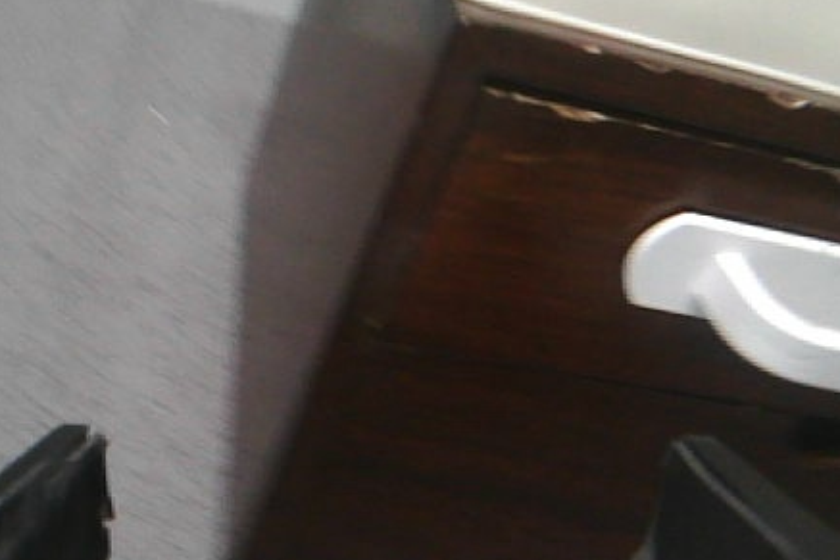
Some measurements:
Which way to the drawer at <510, 280> from the tool tip, left or right?
Answer:
Right, as far as I can tell.
What distance separates the drawer at <510, 280> from the camera?
Answer:
It's about 24.4 cm away.
